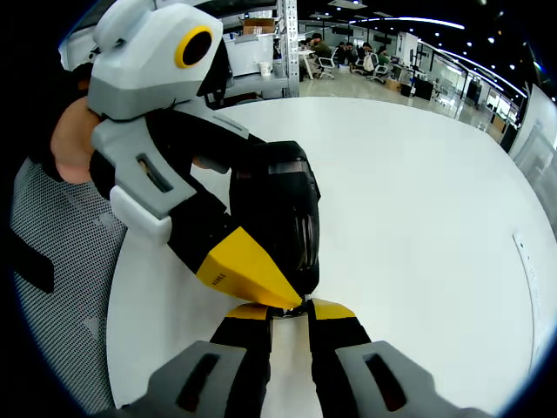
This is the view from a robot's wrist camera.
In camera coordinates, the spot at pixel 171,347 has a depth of 9.7 cm.
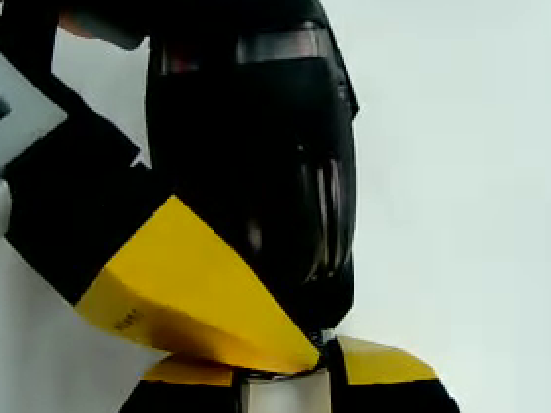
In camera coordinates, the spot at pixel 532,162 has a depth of 15.5 cm.
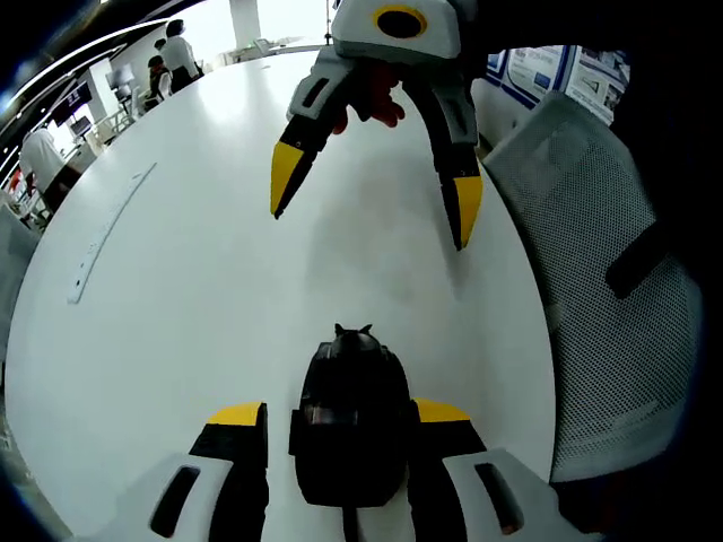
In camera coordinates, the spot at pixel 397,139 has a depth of 31.3 cm.
